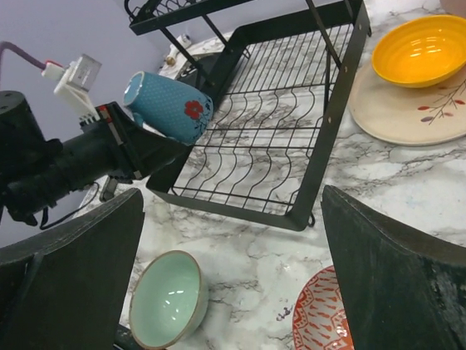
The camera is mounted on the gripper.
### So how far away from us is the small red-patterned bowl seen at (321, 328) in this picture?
The small red-patterned bowl seen at (321, 328) appears at a camera distance of 338 millimeters.

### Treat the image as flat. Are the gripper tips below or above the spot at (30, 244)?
In the image, the gripper tips are above the spot at (30, 244).

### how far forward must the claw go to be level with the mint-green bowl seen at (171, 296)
Looking down the gripper's axis, the fingertips are behind the mint-green bowl seen at (171, 296) by 60 millimeters.

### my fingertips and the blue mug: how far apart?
The Euclidean distance from the gripper fingertips to the blue mug is 298 millimeters.

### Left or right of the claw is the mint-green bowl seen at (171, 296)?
Relative to the gripper, the mint-green bowl seen at (171, 296) is on the left.

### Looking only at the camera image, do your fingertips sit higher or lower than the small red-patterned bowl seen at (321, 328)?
The fingertips are higher in the camera image.

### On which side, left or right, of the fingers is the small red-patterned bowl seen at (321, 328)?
The side of the gripper that the small red-patterned bowl seen at (321, 328) is on is the right.

